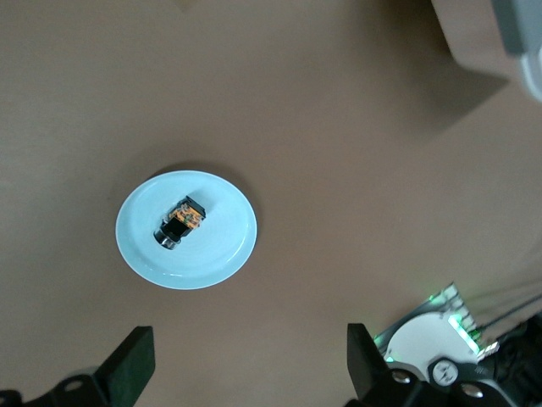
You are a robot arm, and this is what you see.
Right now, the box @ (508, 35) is 13.0 inches from the gripper tips.
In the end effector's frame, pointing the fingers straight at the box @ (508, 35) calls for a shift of 8.6 inches right and 8.0 inches up.
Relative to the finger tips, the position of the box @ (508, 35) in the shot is higher.
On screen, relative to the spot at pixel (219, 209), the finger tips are lower.
